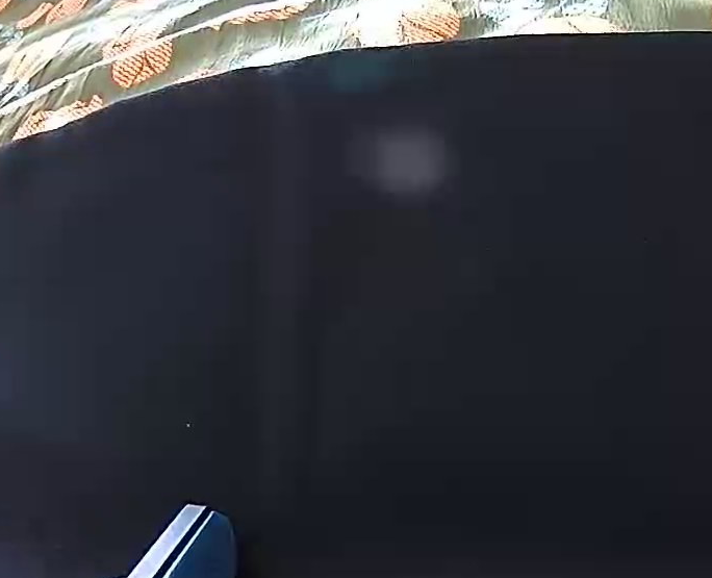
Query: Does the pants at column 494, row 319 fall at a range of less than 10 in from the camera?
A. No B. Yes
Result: B
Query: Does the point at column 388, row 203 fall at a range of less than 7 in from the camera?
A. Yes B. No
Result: A
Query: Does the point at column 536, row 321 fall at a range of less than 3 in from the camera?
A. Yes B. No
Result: B
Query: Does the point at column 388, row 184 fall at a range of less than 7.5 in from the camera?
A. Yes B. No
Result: A
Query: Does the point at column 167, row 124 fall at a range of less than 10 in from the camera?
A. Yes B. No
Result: A
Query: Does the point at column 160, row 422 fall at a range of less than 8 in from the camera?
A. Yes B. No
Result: A
